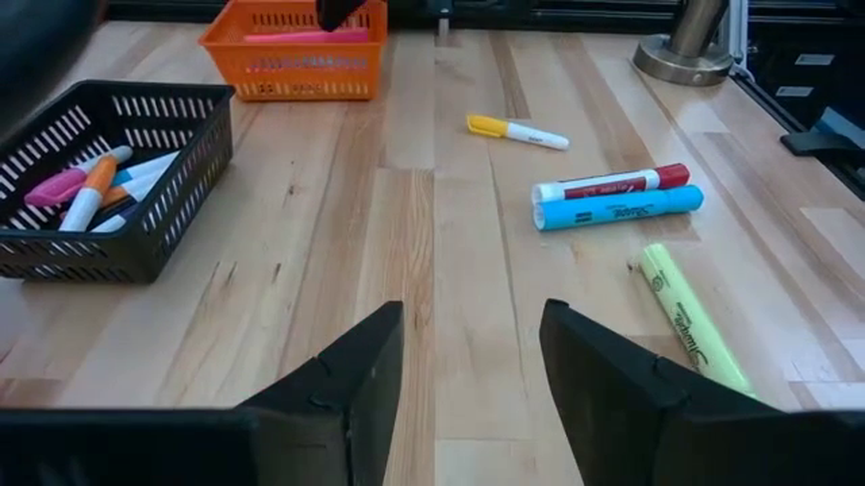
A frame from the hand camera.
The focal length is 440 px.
Q1. Camera view: the blue marker seen at [569, 213] left or right of the gripper? Format: JSON
A1. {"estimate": "right"}

Q2. Camera view: the red-capped marker seen at [662, 177] left or right of the gripper? Format: JSON
A2. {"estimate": "right"}

Q3. Camera view: the pink marker seen at [58, 188] left or right of the gripper? Format: JSON
A3. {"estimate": "left"}

Q4. Camera view: the yellow-green highlighter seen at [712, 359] left or right of the gripper? Format: JSON
A4. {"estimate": "right"}

Q5. Camera view: the black basket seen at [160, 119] left or right of the gripper? Format: JSON
A5. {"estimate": "left"}

Q6. how far in front of the tool tip is the yellow-green highlighter, along the approach
Report lengths in inches. Format: JSON
A6. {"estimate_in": 3}

